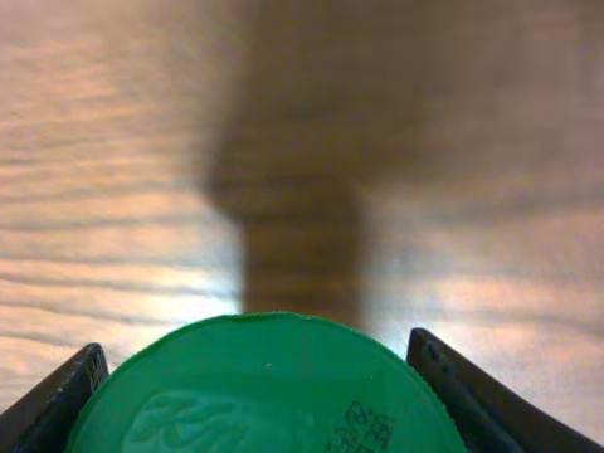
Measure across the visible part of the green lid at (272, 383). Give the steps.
True span ~ 5.3 cm
Edges: (105, 383), (424, 383)
Apparent span = 424 - 105 = 319 px
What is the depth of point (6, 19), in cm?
14.9
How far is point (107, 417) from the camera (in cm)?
6.3
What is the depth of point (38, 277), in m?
0.17
